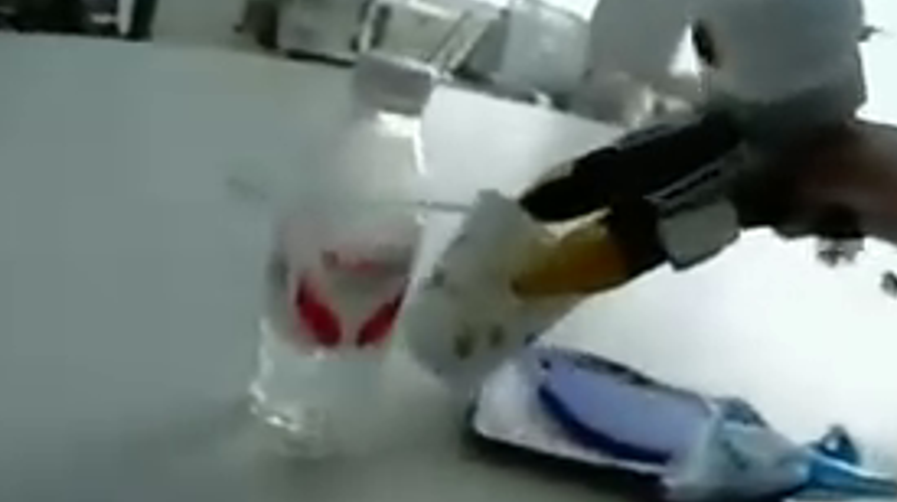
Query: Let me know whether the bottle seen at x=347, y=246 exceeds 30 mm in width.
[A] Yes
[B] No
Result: A
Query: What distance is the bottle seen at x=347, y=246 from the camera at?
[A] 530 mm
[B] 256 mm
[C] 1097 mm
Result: B
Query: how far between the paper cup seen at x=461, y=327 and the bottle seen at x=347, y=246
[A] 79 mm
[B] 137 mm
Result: A
